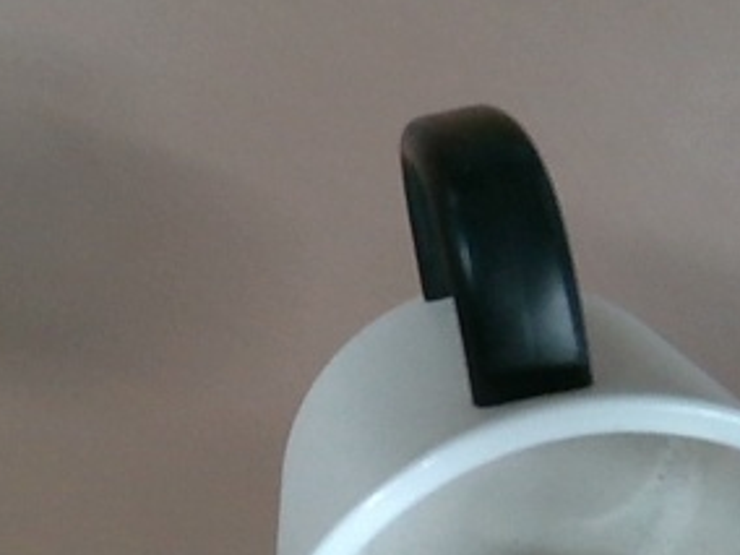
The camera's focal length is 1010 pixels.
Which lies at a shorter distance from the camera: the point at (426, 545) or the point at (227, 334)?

The point at (426, 545)

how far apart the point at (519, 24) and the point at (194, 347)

Approximately 18.3 centimetres

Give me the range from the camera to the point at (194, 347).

Approximately 41.4 centimetres

